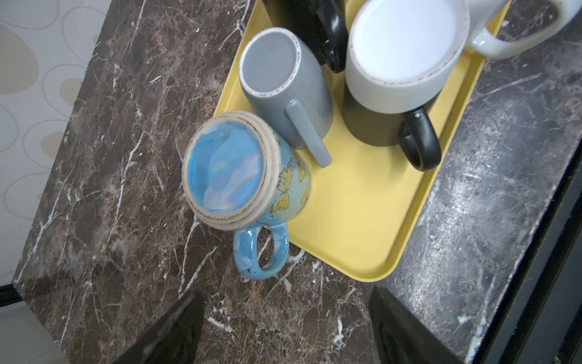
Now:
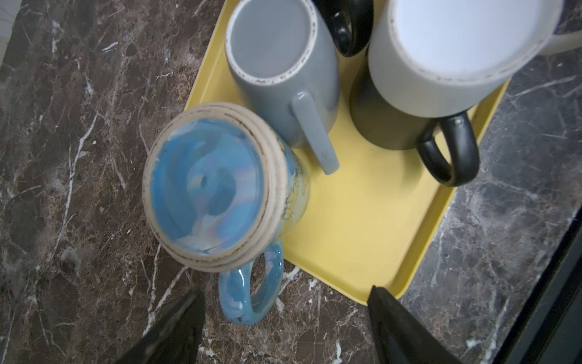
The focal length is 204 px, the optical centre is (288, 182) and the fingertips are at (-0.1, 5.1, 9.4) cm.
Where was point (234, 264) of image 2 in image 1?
[243, 221]
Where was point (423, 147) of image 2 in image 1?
[403, 141]
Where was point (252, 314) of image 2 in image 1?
[259, 270]
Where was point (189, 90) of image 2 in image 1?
[214, 108]
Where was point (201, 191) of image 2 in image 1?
[221, 172]
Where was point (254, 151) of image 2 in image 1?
[256, 141]
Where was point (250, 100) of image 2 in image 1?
[258, 110]
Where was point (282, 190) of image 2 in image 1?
[276, 167]
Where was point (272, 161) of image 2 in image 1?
[269, 147]
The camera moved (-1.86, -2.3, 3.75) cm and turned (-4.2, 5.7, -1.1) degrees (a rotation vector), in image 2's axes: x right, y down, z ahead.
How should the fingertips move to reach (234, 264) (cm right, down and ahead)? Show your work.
In image 1: (243, 221)
Lens distortion: small
With the camera's turn undone = (243, 221) rotated by (4.2, -5.7, 1.1) degrees = (221, 205)
Disparity in y = 205 − 264 = -59 px
Pixels from centre = 205 − 182 = 23 px
Depth = (focal length × move down − pixels from centre × move ahead) / disparity = (204 × (-2.3) − 23 × 3.75) / (-59) = (-469.2 − 86.25) / (-59) = -555.45 / (-59) = 9.4 cm
Right of the camera ≈ -2.5 cm
Down from the camera ≈ 3.5 cm
From the fingertips = (right, down, depth) − fingertips = (-2.5, 3.5, 9.4) − (-0.1, 5.1, 9.4) = (-2.4, -1.6, 0.0) cm
Would closing now pinch that exact spot? maybe
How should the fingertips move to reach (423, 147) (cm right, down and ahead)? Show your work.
In image 1: (403, 141)
Lens distortion: small
With the camera's turn undone = (403, 141) rotated by (4.2, -5.7, 1.1) degrees = (380, 130)
Disparity in x = 380 − 423 = -43 px
Pixels from centre = 380 − 288 = 92 px
Depth = (focal length × move right − pixels from centre × move ahead) / disparity = (204 × (-1.86) − 92 × 3.75) / (-43) = (-379.44 − 345) / (-43) = -724.44 / (-43) = 16.8 cm
Right of the camera ≈ 11.1 cm
Down from the camera ≈ -2.7 cm
From the fingertips = (right, down, depth) − fingertips = (11.1, -2.7, 16.8) − (-0.1, 5.1, 9.4) = (11.2, -7.8, 7.4) cm
Would closing now pinch that exact spot? no
